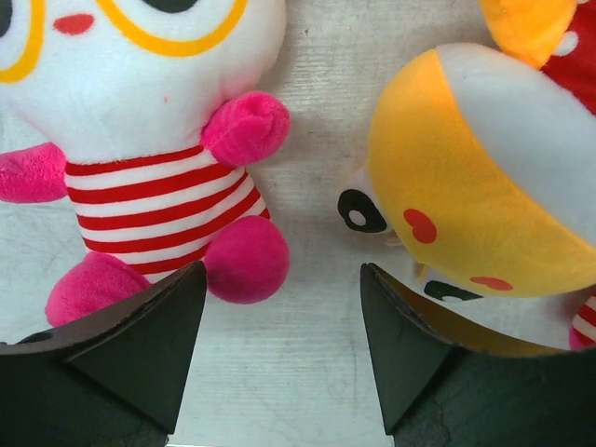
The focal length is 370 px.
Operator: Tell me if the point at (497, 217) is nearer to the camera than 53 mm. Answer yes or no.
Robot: no
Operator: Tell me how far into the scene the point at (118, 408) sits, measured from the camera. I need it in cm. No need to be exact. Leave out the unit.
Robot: 8
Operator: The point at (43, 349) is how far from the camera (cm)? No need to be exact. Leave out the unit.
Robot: 6
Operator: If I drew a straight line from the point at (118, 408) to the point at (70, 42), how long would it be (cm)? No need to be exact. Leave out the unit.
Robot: 11
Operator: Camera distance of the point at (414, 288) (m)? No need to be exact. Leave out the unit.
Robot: 0.22
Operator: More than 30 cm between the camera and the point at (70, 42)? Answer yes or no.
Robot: no
